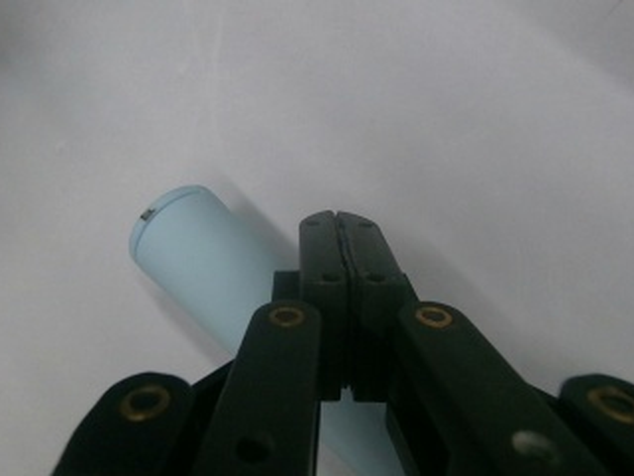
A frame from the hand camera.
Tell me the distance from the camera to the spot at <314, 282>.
About 8.1 cm from the camera.
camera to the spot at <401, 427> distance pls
About 7.5 cm.
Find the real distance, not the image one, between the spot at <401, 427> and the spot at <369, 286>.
Approximately 2.5 cm.
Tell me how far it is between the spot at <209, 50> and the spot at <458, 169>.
approx 9.9 cm
